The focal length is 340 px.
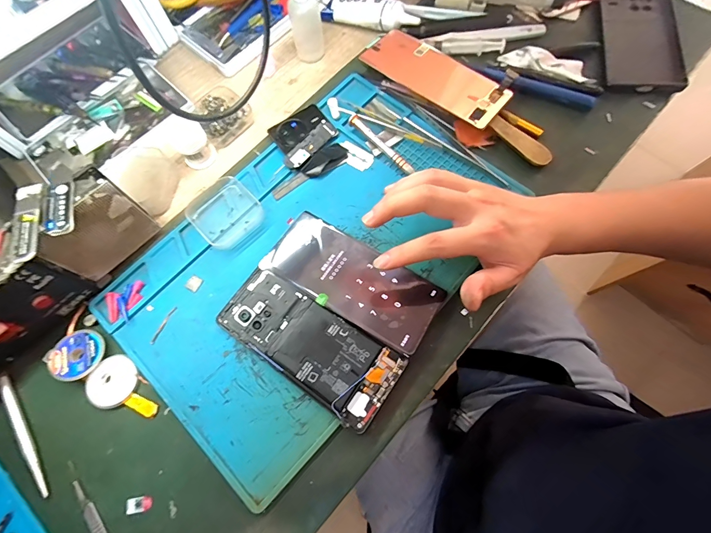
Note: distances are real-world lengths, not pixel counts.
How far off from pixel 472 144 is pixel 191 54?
1.186ft

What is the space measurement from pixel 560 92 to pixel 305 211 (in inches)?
11.90

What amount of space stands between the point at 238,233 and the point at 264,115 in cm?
15.4

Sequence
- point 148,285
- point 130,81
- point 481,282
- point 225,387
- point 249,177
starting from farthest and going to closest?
point 130,81, point 249,177, point 148,285, point 225,387, point 481,282

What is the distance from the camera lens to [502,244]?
0.867 feet

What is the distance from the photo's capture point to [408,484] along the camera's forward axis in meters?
0.44

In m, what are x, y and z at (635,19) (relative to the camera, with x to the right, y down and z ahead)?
(0.326, -0.289, 0.418)

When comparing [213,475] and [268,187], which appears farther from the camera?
[268,187]

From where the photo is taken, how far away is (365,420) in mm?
279

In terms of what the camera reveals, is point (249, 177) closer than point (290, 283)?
No

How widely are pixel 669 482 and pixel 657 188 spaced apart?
0.23 m

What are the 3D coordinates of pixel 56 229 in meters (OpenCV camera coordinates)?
(-0.224, -0.028, 0.248)

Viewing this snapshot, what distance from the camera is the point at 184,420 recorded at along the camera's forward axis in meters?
0.29

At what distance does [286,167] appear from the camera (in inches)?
14.26

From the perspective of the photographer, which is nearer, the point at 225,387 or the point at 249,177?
the point at 225,387

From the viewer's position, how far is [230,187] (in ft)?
1.17

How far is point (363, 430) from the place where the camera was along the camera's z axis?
27.6cm

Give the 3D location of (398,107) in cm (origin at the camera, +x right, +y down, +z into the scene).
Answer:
(4.7, -17.7, 38.6)

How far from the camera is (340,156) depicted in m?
0.37

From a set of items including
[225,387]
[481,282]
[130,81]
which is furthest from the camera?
[130,81]

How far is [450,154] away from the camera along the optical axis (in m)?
0.36

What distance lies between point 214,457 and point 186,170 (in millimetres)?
292

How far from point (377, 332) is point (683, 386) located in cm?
131.7
